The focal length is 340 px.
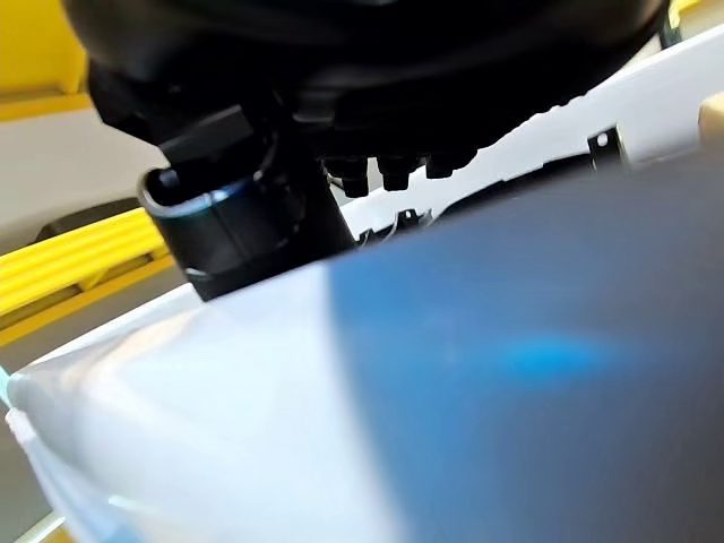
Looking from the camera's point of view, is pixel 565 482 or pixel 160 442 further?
pixel 160 442

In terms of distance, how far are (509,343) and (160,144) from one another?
7.1cm

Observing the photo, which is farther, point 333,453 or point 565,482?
point 333,453

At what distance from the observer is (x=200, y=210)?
5.6 centimetres

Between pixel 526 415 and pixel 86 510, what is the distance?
0.296ft

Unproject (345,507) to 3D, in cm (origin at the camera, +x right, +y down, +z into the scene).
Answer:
(-0.3, 4.3, 6.5)

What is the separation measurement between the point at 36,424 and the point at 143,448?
0.136 ft

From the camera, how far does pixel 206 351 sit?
4.9 cm

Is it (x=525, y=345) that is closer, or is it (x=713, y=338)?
(x=713, y=338)

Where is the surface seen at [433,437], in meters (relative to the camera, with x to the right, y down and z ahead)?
(0.013, 0.028, 0.062)

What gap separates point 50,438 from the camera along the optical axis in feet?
0.25

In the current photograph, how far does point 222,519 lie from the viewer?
0.266 feet

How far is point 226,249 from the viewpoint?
5.9cm

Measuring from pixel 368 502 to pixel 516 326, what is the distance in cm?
4.3

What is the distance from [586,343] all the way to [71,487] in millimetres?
104

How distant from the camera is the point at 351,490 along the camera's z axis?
6.5 cm

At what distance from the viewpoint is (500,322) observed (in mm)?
67

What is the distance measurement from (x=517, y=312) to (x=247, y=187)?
2.04 inches

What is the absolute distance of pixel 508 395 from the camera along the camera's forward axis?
0.06m

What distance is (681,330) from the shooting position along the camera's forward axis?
4.2 centimetres

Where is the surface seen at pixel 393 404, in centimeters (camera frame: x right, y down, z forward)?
(0.6, 2.3, 6.5)
